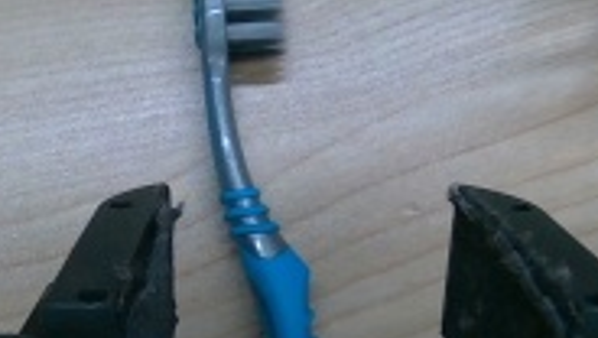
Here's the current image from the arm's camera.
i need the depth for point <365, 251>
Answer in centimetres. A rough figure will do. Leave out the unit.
14
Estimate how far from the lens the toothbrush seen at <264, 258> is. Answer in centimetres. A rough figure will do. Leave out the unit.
13
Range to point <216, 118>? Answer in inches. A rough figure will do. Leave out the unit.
5
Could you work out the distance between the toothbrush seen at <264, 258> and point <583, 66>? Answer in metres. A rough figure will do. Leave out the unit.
0.08
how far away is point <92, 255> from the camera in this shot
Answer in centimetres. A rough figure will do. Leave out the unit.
8
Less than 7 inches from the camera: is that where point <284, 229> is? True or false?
true
